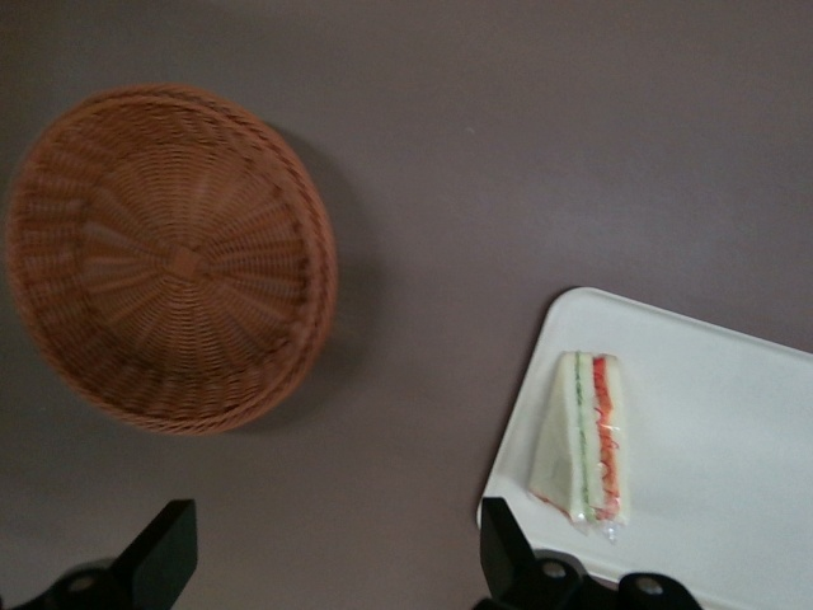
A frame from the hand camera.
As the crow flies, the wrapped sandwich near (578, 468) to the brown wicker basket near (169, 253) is 15.8 in.
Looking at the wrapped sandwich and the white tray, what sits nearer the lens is the wrapped sandwich.
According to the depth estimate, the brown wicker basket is 17.7 in from the camera.
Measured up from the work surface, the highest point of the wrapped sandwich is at 4.0 in.
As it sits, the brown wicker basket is 2.4 in tall.
